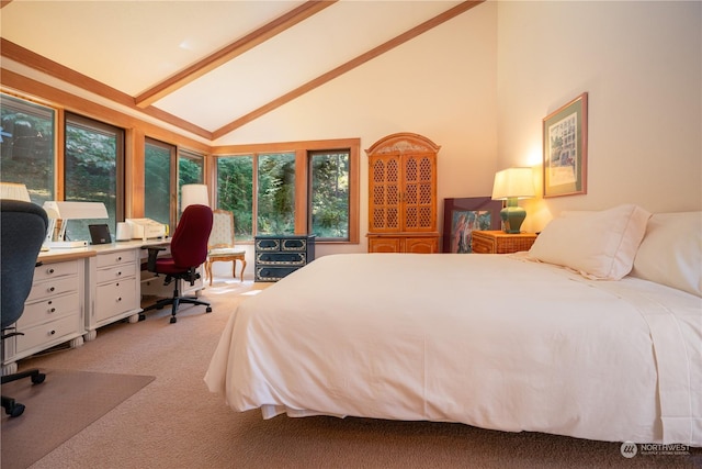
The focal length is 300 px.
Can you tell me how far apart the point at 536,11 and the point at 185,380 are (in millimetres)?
4480

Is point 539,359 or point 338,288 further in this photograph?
point 338,288

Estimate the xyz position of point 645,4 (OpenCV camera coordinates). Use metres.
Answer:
(1.77, -1.38, 1.79)

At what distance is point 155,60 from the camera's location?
314 cm

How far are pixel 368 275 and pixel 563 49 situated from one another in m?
2.71

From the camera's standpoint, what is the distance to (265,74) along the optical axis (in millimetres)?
4133

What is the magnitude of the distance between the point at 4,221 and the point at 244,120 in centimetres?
408

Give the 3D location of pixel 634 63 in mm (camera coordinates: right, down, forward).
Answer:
(1763, -1064, 1850)

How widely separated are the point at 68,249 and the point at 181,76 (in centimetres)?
224

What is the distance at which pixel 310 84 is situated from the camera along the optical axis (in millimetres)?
4680

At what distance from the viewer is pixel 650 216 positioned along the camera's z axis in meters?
1.60

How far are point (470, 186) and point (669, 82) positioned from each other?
269 centimetres

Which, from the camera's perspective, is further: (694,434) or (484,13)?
(484,13)

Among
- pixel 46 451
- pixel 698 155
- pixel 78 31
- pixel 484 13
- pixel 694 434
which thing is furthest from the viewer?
pixel 484 13

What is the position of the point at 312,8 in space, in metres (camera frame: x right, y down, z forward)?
(-0.42, -2.47, 3.25)

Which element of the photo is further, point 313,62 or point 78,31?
point 313,62

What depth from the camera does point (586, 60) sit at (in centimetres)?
229

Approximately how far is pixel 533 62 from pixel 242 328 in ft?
12.2

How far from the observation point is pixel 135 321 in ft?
9.48

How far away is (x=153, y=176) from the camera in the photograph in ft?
13.3

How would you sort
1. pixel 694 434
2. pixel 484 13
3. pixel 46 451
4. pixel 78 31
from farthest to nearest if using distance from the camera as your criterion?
1. pixel 484 13
2. pixel 78 31
3. pixel 46 451
4. pixel 694 434

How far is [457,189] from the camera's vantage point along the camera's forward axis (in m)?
4.35

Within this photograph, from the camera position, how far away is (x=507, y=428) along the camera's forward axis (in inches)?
41.3
